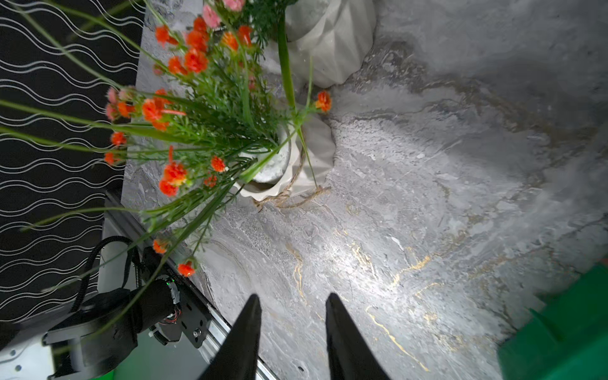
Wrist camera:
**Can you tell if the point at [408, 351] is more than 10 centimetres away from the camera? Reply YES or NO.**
YES

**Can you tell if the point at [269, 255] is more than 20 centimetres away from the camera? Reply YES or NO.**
YES

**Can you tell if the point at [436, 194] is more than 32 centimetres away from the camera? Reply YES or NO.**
NO

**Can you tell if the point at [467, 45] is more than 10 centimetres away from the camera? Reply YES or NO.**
YES

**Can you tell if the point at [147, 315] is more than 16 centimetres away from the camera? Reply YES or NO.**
YES

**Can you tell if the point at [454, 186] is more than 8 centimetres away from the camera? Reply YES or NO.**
YES

